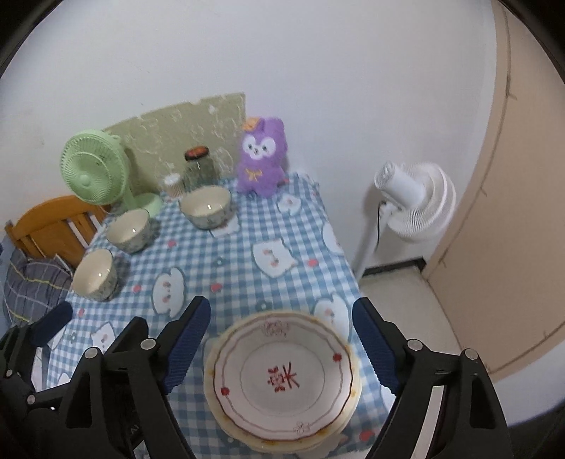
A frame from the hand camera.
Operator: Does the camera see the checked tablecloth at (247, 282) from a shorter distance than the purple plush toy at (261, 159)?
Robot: yes
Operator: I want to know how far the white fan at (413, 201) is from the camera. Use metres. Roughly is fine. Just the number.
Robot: 0.58
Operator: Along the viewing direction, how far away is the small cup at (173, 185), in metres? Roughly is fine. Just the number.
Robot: 0.57
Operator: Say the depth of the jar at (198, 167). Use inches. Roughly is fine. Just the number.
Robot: 21
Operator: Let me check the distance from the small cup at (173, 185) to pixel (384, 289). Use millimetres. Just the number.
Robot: 1212
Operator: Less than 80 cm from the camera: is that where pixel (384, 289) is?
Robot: no
